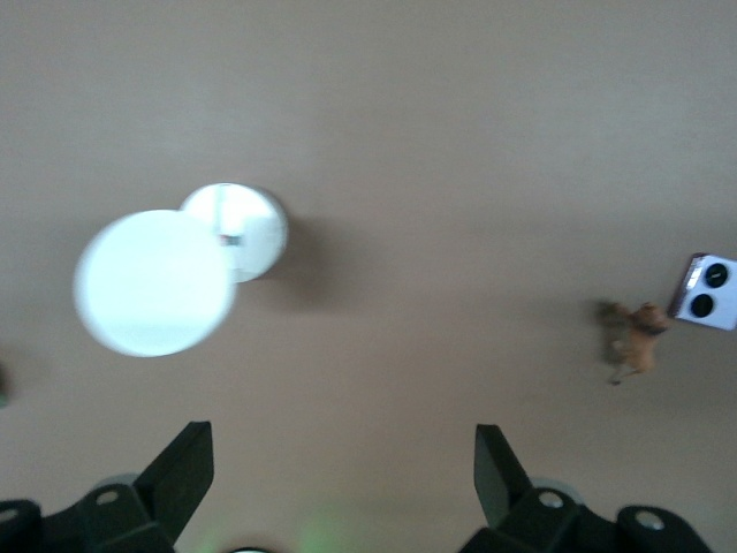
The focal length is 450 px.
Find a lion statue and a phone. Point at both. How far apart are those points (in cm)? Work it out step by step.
Lion statue: at (638, 341), depth ~ 52.8 cm
Phone: at (706, 290), depth ~ 54.5 cm
Gap across the image ~ 11.2 cm
Depth gap = 54.5 - 52.8 = 1.7 cm
Total distance = sqrt(gap across the image**2 + depth gap**2) = sqrt(11.2**2 + 1.7**2) = 11.3 cm
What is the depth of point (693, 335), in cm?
57.6
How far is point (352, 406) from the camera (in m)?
0.609
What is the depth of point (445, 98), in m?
0.512
